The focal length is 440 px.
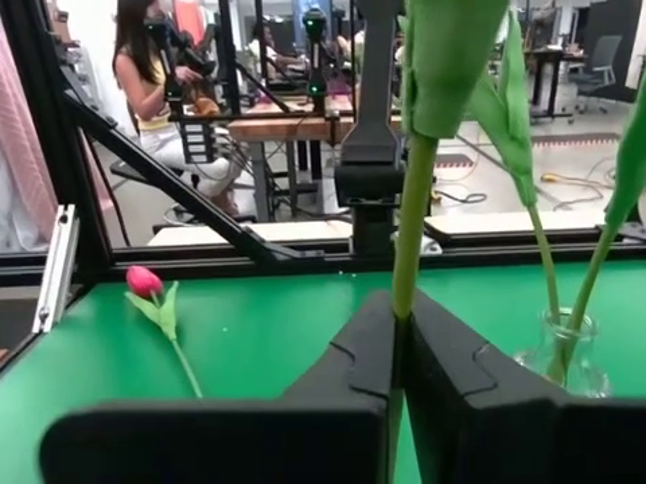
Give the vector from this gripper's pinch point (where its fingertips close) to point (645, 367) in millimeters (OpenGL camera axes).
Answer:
(271, -94, -262)

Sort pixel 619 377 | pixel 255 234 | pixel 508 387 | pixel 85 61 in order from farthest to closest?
1. pixel 85 61
2. pixel 255 234
3. pixel 619 377
4. pixel 508 387

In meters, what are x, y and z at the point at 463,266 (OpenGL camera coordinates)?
(0.184, -0.032, -0.561)

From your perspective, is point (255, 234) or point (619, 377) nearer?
point (619, 377)

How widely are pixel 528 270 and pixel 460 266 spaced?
0.084 m

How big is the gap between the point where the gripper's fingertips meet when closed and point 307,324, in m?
0.373

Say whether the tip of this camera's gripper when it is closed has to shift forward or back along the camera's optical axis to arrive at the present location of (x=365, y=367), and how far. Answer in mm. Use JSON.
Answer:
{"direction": "back", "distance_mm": 41}

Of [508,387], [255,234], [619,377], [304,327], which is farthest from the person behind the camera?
[255,234]

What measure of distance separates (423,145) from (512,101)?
167 millimetres

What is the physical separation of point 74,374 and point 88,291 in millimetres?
173

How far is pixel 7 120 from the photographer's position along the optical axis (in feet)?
8.381

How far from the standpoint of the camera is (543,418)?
42 mm

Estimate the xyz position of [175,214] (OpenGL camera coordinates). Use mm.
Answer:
(-963, 182, -2915)

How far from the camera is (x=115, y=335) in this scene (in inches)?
18.92

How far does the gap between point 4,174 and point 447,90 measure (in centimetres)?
314.7

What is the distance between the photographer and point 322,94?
1.798m

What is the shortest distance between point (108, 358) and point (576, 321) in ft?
1.375

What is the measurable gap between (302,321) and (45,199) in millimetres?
2860

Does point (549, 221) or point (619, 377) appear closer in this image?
point (619, 377)

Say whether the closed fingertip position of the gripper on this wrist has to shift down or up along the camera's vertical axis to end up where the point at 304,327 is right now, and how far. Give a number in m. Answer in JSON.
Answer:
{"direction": "down", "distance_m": 0.073}

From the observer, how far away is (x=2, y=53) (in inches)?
98.18

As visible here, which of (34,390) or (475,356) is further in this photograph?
(34,390)

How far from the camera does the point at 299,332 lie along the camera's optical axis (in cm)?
46.2

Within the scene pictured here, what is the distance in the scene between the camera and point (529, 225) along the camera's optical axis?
636 mm

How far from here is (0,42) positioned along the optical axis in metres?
2.481

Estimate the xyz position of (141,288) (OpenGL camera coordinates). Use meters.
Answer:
(-0.213, -0.055, -0.527)

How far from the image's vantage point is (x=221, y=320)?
0.494 metres
